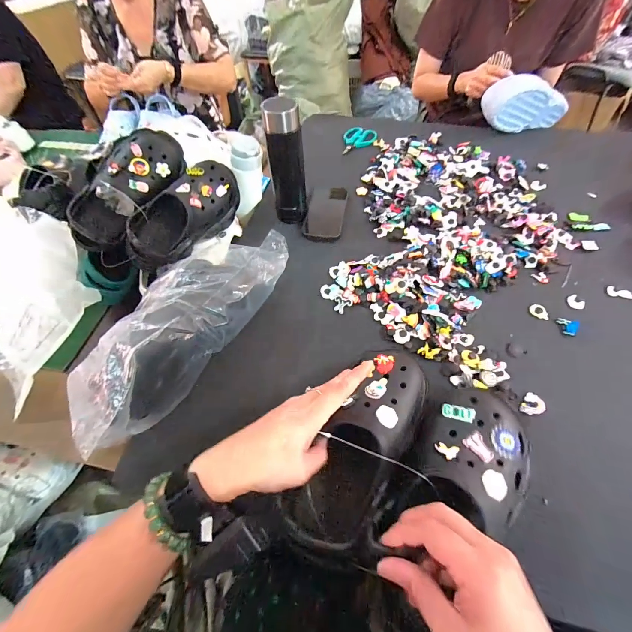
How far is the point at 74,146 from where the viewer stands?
3.434ft

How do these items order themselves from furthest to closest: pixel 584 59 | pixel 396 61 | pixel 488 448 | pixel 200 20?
1. pixel 396 61
2. pixel 584 59
3. pixel 200 20
4. pixel 488 448

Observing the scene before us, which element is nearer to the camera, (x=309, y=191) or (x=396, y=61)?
(x=309, y=191)

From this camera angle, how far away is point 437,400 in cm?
34.4

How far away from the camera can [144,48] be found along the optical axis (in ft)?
3.318

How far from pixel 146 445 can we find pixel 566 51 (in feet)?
4.384

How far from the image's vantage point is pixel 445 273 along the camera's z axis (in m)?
0.521

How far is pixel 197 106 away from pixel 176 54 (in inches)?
6.04

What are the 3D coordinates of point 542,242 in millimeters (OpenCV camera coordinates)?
(408, -133, 549)

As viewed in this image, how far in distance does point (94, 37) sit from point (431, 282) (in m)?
1.339

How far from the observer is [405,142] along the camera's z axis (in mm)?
768

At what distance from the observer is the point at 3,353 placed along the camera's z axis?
0.489m

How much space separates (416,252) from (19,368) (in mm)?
674

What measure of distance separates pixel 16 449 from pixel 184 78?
118.8 centimetres

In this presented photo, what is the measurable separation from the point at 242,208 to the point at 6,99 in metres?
1.195

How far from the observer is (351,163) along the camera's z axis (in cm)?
73.5

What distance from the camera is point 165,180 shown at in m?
0.561

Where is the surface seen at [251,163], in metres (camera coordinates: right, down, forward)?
(-0.129, -0.305, 0.611)

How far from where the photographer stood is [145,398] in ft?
1.202

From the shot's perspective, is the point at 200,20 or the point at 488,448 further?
the point at 200,20

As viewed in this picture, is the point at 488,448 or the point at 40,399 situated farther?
the point at 40,399

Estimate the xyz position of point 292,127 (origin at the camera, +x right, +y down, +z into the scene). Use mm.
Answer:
(-38, -309, 499)

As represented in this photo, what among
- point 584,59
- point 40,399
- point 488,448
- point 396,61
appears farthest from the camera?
point 396,61
